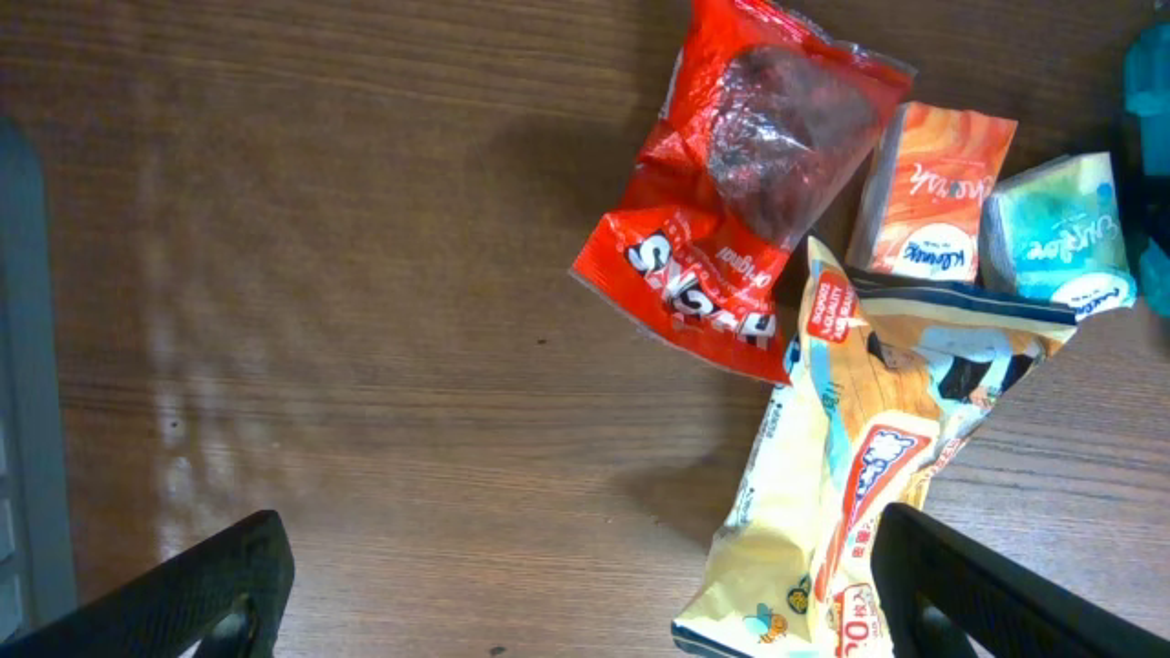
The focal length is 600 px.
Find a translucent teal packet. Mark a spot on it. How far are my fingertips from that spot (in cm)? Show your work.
Where the fingertips would meet: pixel (581, 540), depth ≈ 9.5 cm
Translucent teal packet: pixel (1053, 244), depth ≈ 26.6 cm
Forward = object depth - fingertip depth = 26.6 - 9.5 = 17.1 cm
Right of the fingertips ≈ 21.3 cm
Down from the fingertips ≈ -7.3 cm
Distance = √(forward² + right² + down²) = √(17.1² + 21.3² + (-7.3)²) = 28.3 cm
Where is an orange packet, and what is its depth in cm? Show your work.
Location: (940, 154)
Opposite edges: (908, 275), (953, 109)
Size in pixels = √((953 - 908)² + (275 - 109)²) = 172 px
True size ≈ 7.2 cm
Distance = focal length × true size / size in pixels = 600 × 7.2 / 172 = 25.1 cm
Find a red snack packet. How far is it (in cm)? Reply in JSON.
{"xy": [781, 101], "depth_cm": 24.1}
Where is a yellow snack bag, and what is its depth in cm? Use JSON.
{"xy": [911, 350], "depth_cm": 24.1}
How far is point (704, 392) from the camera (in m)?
0.303
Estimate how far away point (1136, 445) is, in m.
0.317
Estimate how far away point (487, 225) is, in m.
0.285
